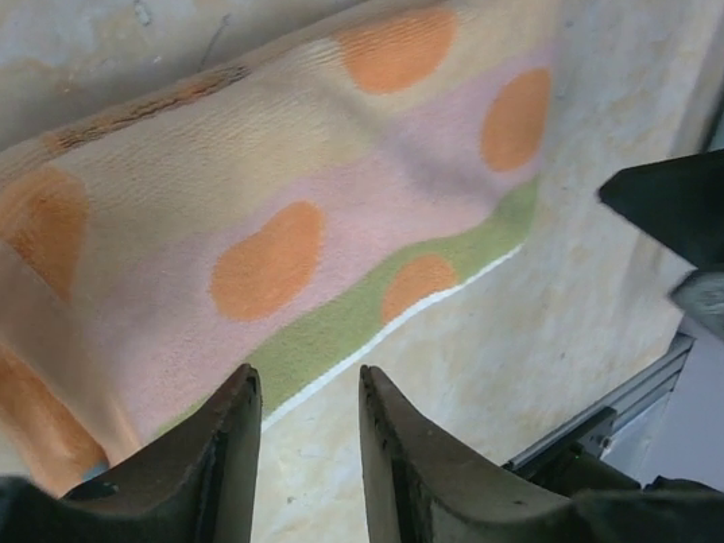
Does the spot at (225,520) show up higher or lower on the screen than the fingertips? lower
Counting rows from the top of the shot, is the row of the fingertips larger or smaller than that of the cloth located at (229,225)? larger
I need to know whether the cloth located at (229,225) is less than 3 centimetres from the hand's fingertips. no
